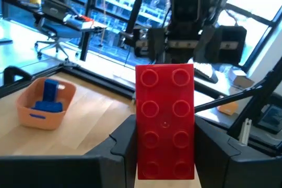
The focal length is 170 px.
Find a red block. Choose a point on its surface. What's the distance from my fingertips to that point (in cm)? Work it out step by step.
Where the fingertips would meet: at (163, 125), depth ~ 11.0 cm
Red block: at (165, 120), depth ~ 9.2 cm
Forward = object depth - fingertip depth = 9.2 - 11.0 = -1.8 cm
Right of the fingertips ~ -0.1 cm
Down from the fingertips ~ -0.6 cm
Distance = sqrt(forward**2 + right**2 + down**2) = sqrt((-1.8)**2 + (-0.1)**2 + (-0.6)**2) = 1.9 cm
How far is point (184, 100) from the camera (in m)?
0.092
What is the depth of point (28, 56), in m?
2.586
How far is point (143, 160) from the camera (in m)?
0.092
